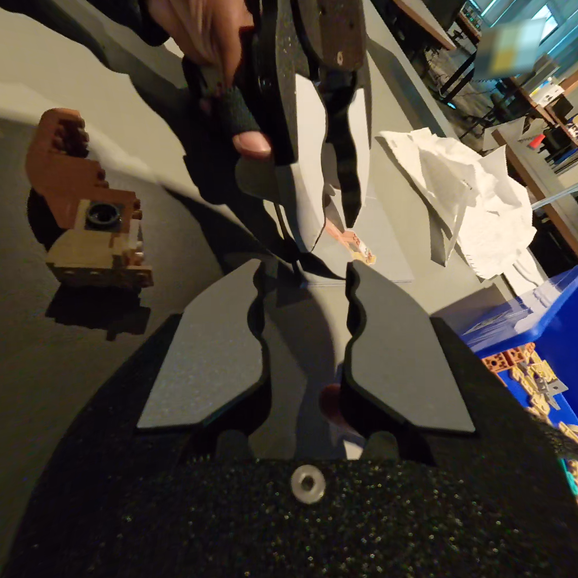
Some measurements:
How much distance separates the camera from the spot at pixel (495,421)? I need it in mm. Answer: 62 mm
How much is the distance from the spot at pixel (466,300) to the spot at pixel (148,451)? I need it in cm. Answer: 32.0 cm
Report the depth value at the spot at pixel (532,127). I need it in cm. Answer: 460.7 cm
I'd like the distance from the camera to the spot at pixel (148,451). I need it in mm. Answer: 60 mm
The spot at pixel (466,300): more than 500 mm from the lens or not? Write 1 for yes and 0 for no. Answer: 0
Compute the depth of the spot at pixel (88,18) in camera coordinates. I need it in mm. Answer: 204 mm
